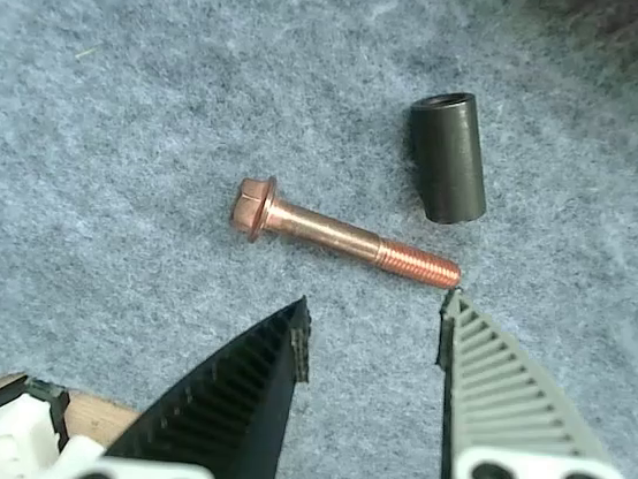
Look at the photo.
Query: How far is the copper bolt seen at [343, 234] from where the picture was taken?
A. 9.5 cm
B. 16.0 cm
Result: B.
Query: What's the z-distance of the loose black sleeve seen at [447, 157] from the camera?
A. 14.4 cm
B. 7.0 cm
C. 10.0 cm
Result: A.
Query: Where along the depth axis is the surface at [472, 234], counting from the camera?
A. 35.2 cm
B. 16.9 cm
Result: B.
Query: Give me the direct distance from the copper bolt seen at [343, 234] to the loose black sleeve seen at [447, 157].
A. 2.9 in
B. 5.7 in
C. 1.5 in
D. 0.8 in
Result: C.
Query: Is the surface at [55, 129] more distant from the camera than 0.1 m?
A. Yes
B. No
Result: A.
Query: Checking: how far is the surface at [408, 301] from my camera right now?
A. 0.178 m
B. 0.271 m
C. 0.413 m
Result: A.
